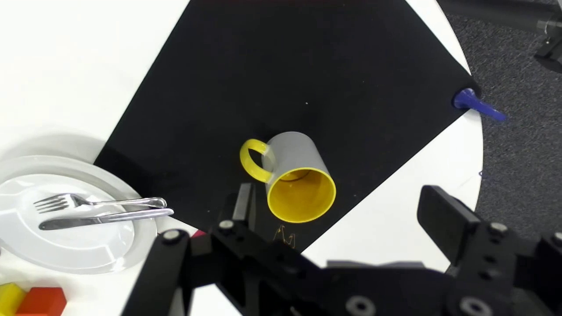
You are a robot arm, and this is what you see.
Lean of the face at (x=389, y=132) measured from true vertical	90 deg
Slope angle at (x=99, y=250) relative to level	13 deg
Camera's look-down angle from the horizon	56 deg
